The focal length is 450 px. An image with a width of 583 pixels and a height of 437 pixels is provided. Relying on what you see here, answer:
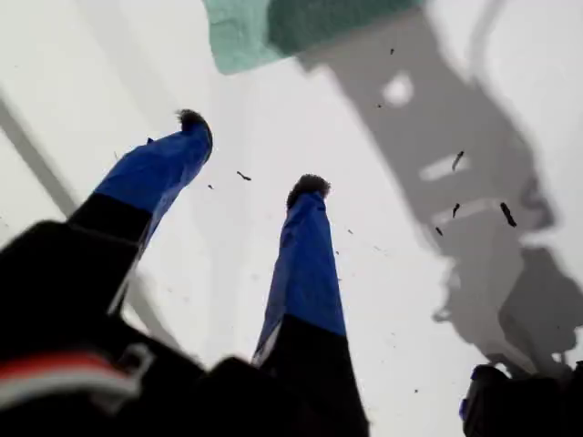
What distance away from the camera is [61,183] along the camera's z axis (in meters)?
0.369

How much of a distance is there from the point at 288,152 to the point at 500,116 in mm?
115

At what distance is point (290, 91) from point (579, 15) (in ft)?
0.437

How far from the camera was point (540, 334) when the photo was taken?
27.2 centimetres

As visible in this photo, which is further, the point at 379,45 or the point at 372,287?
the point at 372,287

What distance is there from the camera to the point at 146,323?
43.6 centimetres

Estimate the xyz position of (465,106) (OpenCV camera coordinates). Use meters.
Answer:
(0.084, -0.054, 0.215)

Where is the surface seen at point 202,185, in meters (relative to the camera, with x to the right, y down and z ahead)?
(-0.059, -0.023, 0.310)

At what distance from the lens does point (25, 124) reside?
1.129 feet

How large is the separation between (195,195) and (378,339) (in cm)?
16.9

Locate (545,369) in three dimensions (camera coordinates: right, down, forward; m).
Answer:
(0.162, 0.095, 0.284)

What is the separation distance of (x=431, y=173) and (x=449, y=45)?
6.6 centimetres

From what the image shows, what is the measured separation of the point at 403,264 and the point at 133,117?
20.1cm

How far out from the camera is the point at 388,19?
0.675ft

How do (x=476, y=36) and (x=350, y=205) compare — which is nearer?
(x=476, y=36)

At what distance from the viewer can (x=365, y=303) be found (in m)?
0.315

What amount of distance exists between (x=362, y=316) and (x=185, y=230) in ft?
0.485

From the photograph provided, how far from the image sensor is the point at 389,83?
22.2cm

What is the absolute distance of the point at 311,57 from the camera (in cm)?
22.9

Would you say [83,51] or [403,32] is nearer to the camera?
[403,32]

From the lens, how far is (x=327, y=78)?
0.232 metres
